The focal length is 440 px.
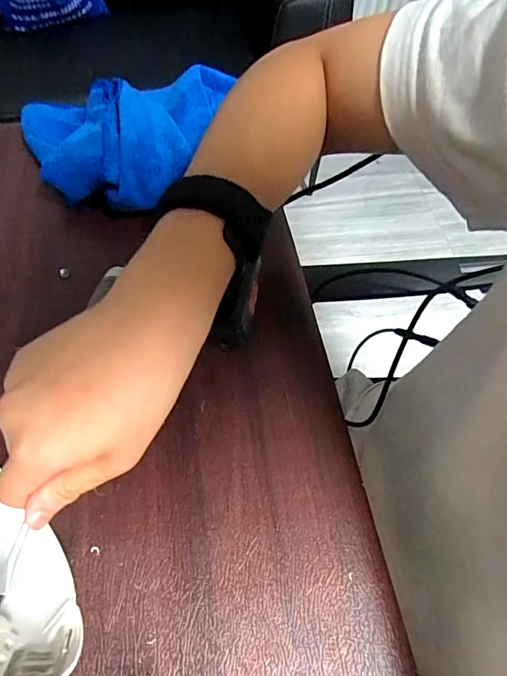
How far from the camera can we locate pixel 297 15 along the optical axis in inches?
44.44

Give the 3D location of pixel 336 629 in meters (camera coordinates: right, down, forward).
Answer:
(0.045, 0.164, 0.239)

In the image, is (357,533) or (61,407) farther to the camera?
(357,533)

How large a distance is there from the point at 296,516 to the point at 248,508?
0.030 metres

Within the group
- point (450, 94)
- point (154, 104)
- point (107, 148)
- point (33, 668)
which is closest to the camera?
point (33, 668)

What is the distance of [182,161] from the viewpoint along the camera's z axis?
0.400m

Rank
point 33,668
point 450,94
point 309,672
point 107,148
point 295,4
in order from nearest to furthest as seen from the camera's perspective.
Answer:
point 33,668
point 309,672
point 450,94
point 107,148
point 295,4

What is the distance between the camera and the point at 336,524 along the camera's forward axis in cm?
27.0

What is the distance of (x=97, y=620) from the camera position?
0.227 meters

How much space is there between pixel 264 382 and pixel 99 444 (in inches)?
6.21

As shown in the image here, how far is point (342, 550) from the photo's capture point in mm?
262

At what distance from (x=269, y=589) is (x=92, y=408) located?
0.157m

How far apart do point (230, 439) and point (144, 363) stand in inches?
4.91

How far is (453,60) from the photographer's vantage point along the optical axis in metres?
0.252

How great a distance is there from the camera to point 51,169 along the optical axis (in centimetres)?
38.1

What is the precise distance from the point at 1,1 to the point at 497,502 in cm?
150.1

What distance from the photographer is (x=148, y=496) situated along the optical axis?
0.267 metres

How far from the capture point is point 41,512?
0.192m

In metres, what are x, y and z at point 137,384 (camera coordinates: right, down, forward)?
(-0.053, 0.021, 0.188)

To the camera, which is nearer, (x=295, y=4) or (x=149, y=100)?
(x=149, y=100)

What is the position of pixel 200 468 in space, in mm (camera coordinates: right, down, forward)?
(-37, 88, 282)

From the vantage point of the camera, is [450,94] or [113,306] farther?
[450,94]

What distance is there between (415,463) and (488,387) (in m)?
0.111
